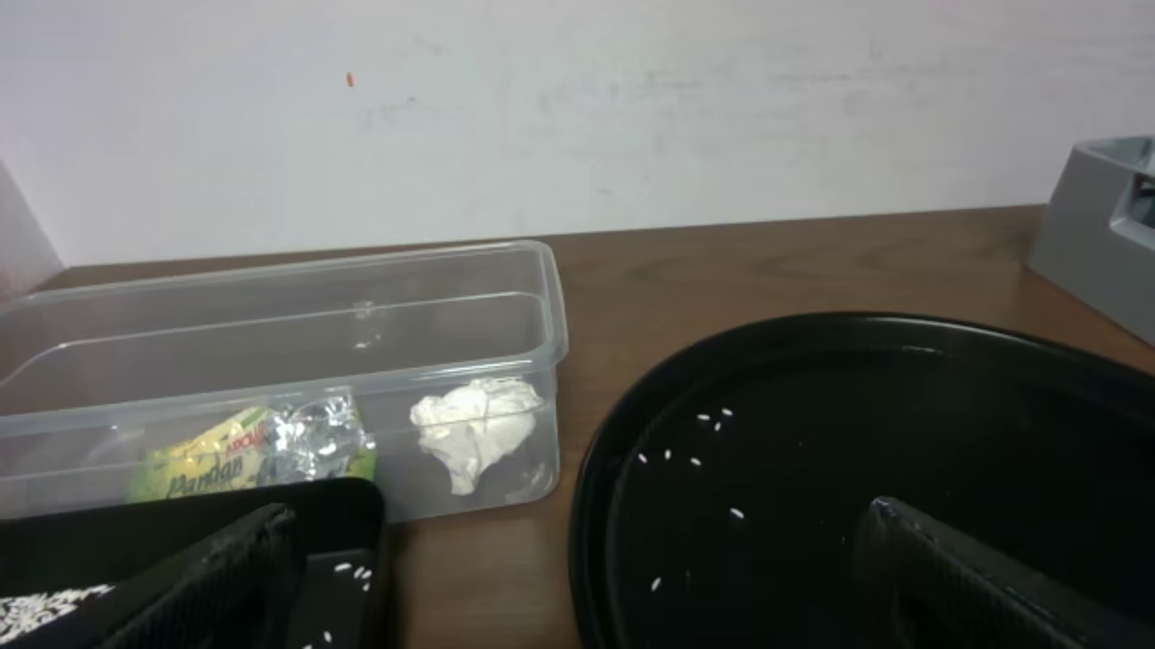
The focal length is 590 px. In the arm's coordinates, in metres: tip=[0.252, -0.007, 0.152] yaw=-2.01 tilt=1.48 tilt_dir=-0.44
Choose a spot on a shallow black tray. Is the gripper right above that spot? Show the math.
Shallow black tray: pixel (960, 417)
Going straight down, the gripper lands: below the picture
Gap right in the picture ~ 0.217 m
Gap up in the picture ~ 0.200 m
Picture right, in the arm's axes = (cos(yaw), sin(yaw)) = (cos(-2.01), sin(-2.01)) = (-0.425, -0.905)
Picture up, in the arm's axes = (-sin(yaw), cos(yaw)) = (0.905, -0.425)
Move = gap right * picture right + gap up * picture up = 0.217 * (-0.425, -0.905) + 0.200 * (0.905, -0.425) = (0.089, -0.281) m
New position = tip + move = (0.252, -0.007) + (0.089, -0.281) = (0.341, -0.288) m
Length of the move = sqrt(0.089**2 + (-0.281)**2) = 0.295 m
Lined up (within 0.02 m)? 0.295 >= 0.02, so no
